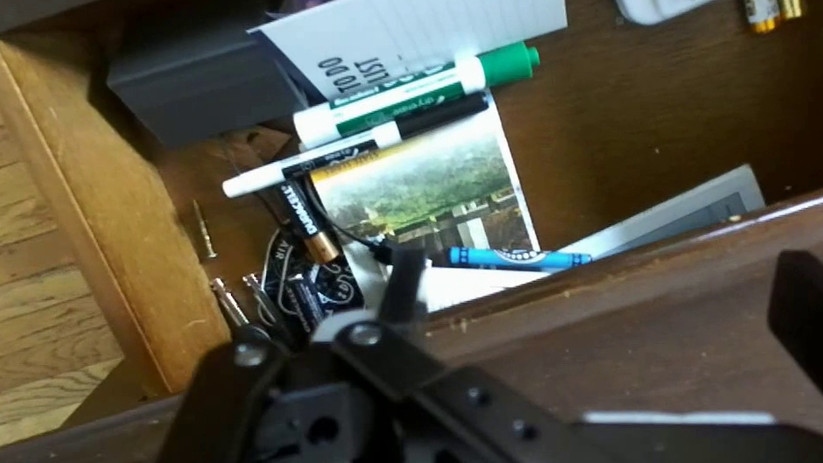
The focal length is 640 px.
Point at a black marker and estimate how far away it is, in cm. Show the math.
Location: (431, 119)
Edge pixels: (224, 192), (487, 99)
Size in pixels = sqrt((487 - 224)^2 + (192 - 99)^2) = 279 px
True size: about 13.5 cm
Distance from the camera = focal length * true size / size in pixels = 640 * 13.5 / 279 = 31.0 cm
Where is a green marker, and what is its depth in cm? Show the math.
Location: (369, 108)
Edge pixels: (297, 131), (538, 53)
Size in pixels = sqrt((538 - 297)^2 + (131 - 53)^2) = 253 px
True size: about 12.0 cm
Distance from the camera = focal length * true size / size in pixels = 640 * 12.0 / 253 = 30.4 cm
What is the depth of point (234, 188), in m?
0.311
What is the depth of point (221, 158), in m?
0.327
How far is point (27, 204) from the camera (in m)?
0.894
